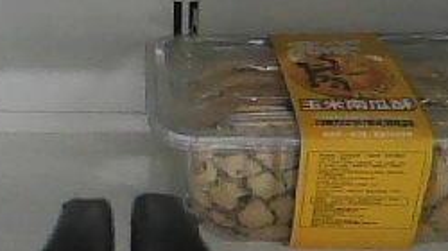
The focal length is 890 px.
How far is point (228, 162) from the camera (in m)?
0.521
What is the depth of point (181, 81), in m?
0.576
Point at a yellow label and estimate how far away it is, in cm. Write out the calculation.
Location: (364, 128)
Edges: (302, 144), (430, 132)
Apparent span = sqrt((430 - 302)^2 + (144 - 132)^2) = 129 px
Actual span: about 7.1 cm
Distance from the camera = focal length * actual span / apparent span = 890 * 7.1 / 129 = 49.0 cm
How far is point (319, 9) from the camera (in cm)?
64.3
